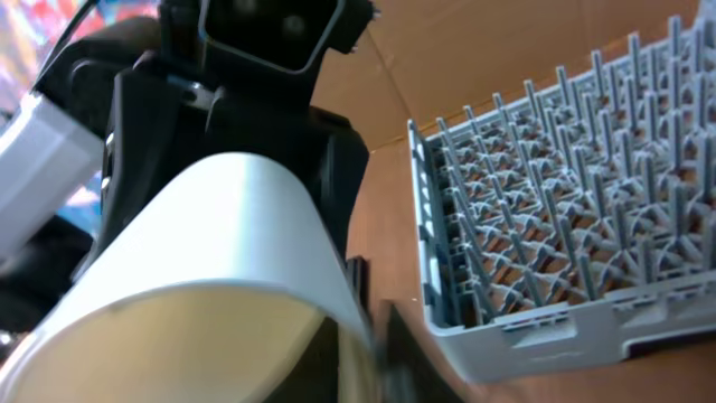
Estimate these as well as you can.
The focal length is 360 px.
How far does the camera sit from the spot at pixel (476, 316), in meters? 0.445 meters
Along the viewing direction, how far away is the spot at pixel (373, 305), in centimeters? 56.4 centimeters
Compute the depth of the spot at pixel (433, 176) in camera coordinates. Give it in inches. 26.0 inches
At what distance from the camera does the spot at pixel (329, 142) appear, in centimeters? 16.6 centimeters
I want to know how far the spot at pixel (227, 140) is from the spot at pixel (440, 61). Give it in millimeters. 717 millimeters
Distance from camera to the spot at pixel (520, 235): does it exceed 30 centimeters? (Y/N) Y
